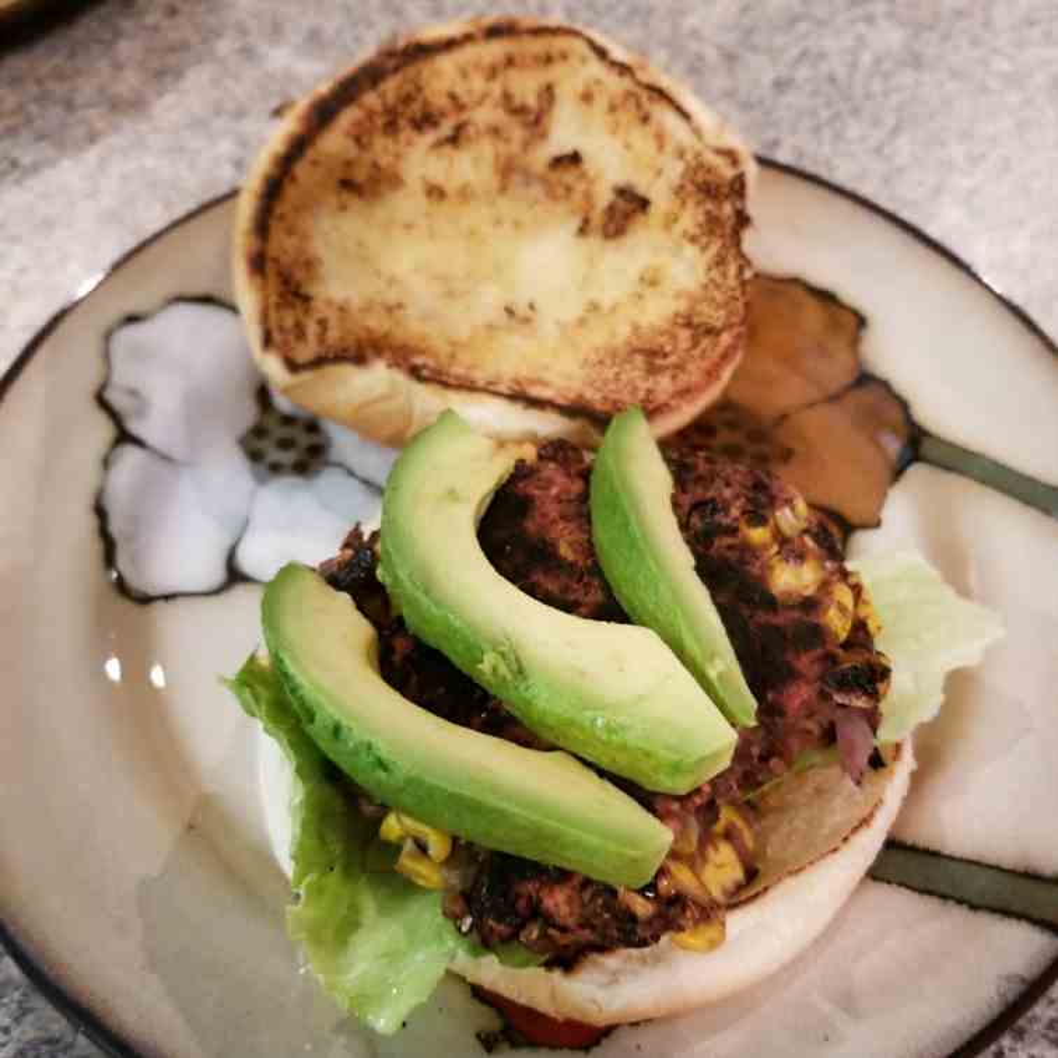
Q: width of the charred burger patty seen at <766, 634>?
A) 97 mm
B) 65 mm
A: A
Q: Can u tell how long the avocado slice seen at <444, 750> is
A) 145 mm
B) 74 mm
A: B
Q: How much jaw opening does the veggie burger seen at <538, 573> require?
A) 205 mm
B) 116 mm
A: B
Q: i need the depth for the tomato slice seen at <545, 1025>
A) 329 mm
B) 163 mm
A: A
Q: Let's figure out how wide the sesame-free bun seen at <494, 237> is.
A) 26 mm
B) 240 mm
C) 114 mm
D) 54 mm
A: C
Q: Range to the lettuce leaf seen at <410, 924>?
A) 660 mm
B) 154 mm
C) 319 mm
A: C
